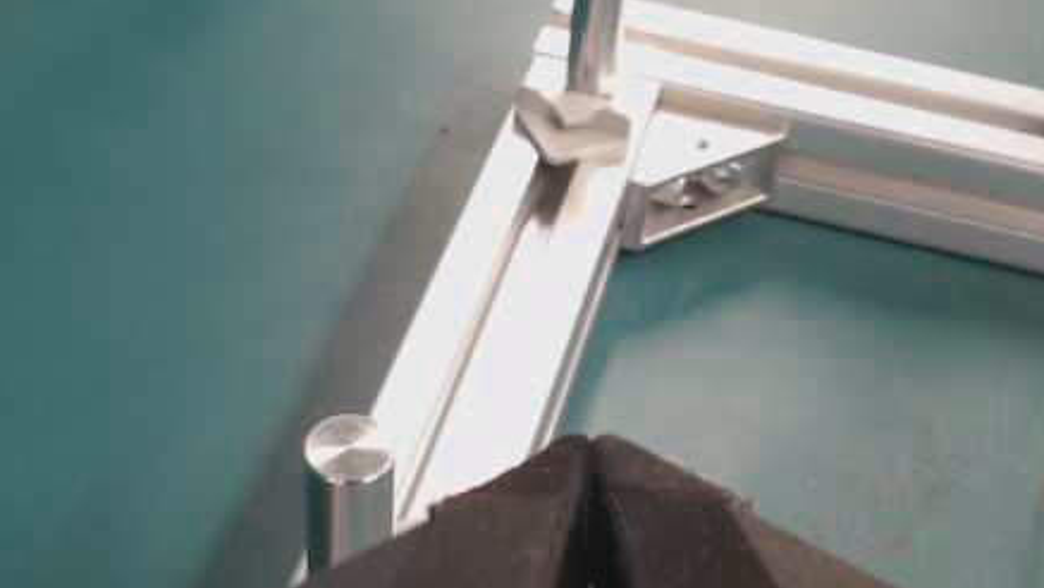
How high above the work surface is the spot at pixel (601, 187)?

~2.3 centimetres

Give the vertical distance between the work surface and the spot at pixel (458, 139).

~0.0 centimetres

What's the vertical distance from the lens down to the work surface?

~23.3 centimetres

